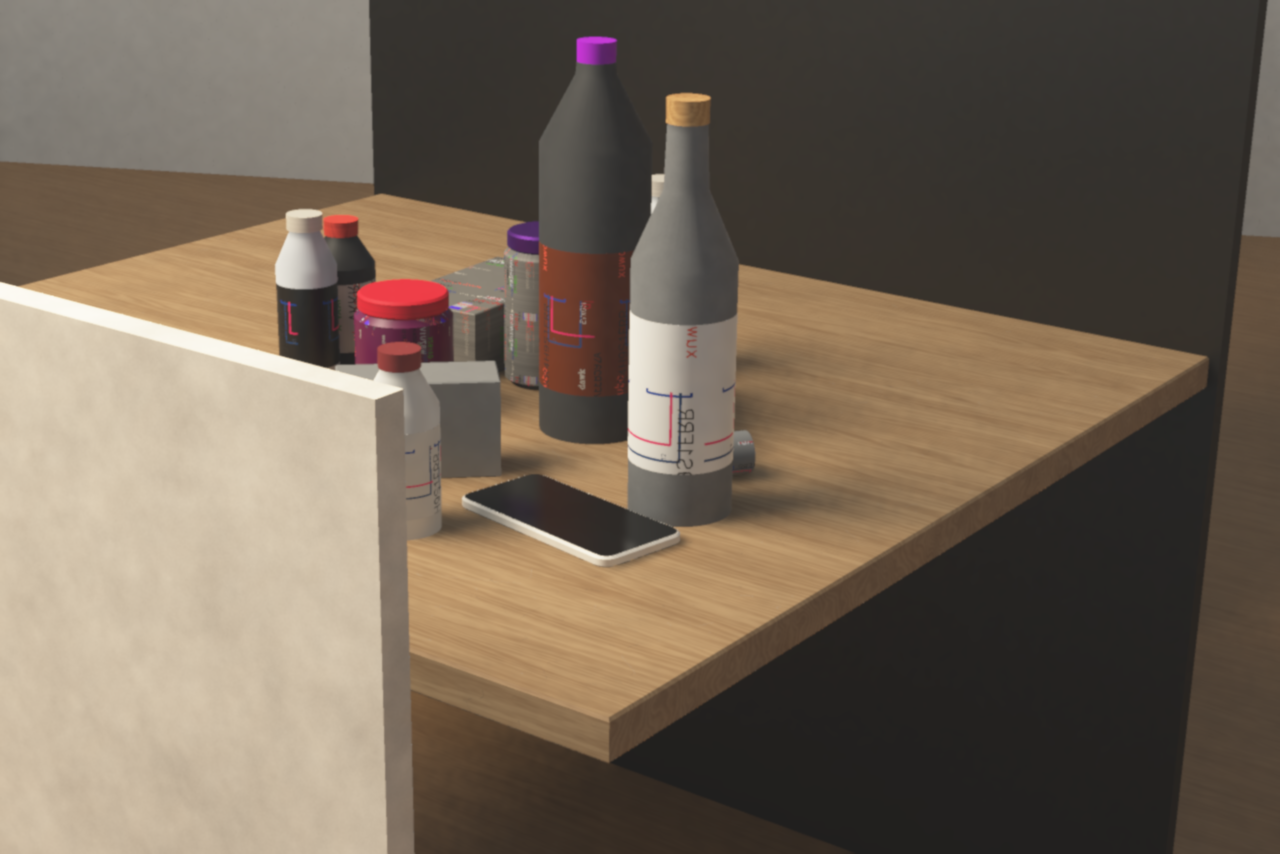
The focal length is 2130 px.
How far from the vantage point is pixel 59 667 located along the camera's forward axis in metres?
1.203

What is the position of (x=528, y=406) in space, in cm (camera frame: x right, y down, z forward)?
(-9.3, -1.7, 176.6)

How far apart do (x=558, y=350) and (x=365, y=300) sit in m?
0.165

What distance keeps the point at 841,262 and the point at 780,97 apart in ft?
0.576

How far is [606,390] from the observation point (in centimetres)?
166.7

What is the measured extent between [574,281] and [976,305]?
56.0cm

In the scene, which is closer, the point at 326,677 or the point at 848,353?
the point at 326,677

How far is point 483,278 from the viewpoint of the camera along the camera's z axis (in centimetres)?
191.1

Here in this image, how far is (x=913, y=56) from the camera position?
79.71 inches

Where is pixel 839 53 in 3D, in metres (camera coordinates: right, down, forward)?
(0.194, -0.363, 2.072)

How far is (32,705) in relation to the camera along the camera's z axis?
1228mm

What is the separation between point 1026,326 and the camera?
2009 mm

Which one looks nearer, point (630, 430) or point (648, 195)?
point (630, 430)

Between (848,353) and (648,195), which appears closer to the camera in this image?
(648,195)

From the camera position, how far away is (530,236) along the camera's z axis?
1764 mm

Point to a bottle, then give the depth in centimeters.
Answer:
(589,249), 162.8 centimeters

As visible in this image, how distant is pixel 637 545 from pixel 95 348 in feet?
1.541

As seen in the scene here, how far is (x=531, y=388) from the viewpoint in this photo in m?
1.804
